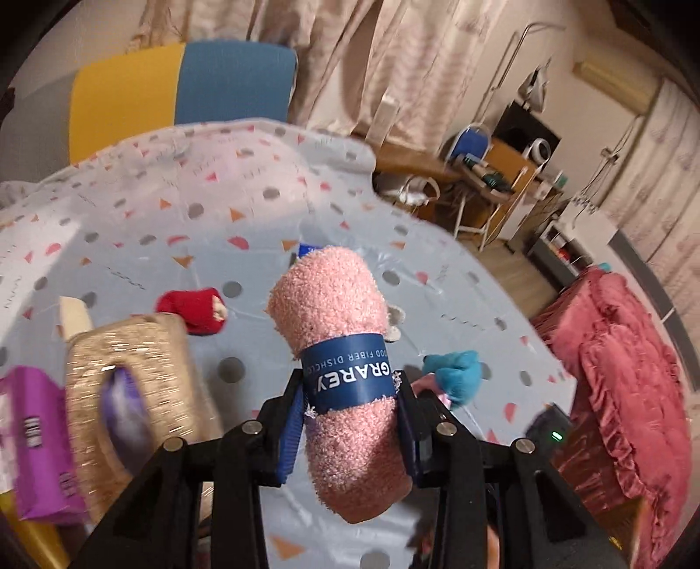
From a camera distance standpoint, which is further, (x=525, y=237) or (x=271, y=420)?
(x=525, y=237)

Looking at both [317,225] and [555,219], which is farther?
[555,219]

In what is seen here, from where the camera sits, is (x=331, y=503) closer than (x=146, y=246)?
Yes

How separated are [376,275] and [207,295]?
0.877 ft

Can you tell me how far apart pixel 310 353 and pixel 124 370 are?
0.151 metres

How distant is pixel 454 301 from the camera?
1.511 ft

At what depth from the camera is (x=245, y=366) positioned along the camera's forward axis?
28.1cm

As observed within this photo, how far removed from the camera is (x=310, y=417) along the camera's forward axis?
98mm

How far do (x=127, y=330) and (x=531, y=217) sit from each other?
9.400ft

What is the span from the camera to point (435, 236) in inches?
23.46

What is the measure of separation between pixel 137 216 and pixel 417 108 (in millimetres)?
1256

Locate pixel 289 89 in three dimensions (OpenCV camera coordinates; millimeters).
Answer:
(-194, -724, 666)

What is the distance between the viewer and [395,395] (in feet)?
0.335

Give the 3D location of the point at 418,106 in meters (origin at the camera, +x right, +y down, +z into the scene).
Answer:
(0.341, -0.965, 1.006)

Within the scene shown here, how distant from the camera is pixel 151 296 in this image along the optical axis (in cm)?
28.8

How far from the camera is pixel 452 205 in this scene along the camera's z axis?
5.413 ft

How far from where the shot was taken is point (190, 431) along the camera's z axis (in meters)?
0.134

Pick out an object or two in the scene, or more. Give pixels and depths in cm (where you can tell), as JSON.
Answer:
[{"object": "blue paper band", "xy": [352, 372]}, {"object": "desk", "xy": [174, 228], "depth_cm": 37.4}, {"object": "pink rolled dishcloth", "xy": [339, 350], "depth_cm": 9.9}]
